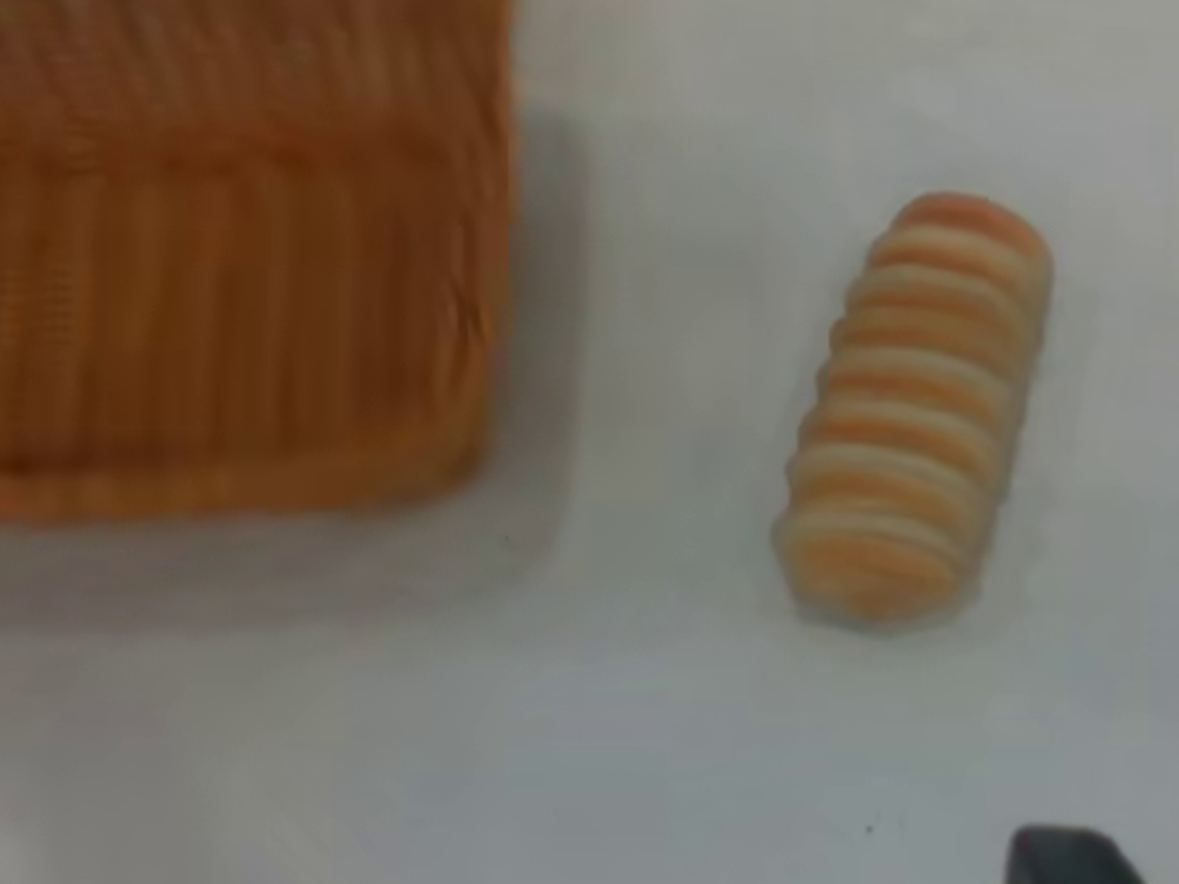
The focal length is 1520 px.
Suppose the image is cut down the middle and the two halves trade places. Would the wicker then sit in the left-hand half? No
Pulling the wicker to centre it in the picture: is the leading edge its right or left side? Right
